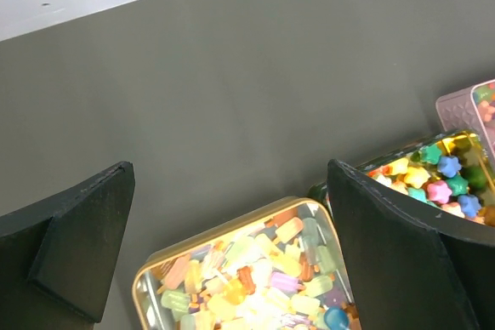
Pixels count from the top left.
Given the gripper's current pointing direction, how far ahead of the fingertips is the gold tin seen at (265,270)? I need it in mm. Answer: Around 22 millimetres
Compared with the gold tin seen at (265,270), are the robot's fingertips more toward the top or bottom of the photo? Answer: Top
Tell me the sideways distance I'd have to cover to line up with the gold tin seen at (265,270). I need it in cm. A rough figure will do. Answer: Right: 4 centimetres
